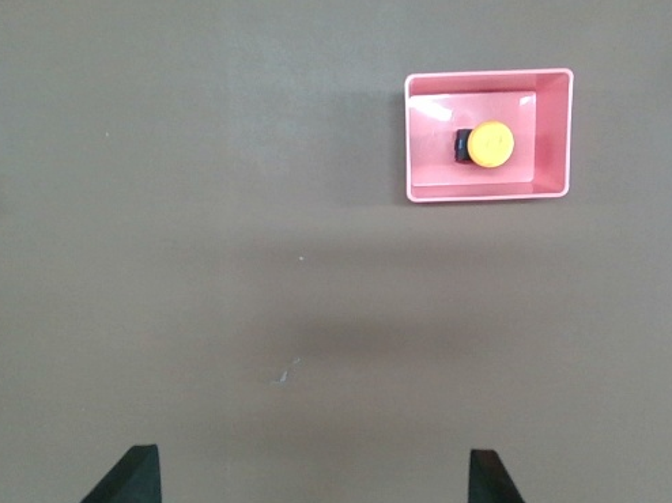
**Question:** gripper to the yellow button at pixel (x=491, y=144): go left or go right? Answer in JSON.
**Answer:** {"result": "right"}

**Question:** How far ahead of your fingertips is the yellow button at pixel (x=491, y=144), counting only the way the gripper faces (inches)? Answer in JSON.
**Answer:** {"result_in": 11.9}

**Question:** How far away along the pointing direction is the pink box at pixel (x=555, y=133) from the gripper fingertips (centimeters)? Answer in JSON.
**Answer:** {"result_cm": 33.9}

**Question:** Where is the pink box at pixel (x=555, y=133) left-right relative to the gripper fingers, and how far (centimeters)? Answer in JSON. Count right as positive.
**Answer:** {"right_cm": 20.0}

